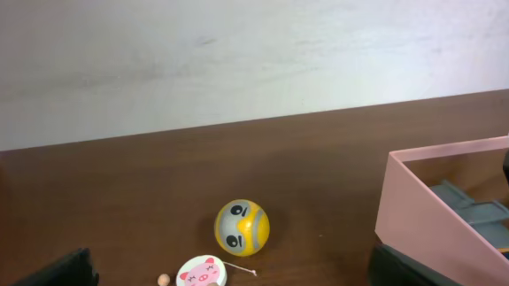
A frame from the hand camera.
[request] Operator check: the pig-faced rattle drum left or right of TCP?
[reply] left
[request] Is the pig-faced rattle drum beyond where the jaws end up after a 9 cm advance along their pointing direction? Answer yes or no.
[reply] yes
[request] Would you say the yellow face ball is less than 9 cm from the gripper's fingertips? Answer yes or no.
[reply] no
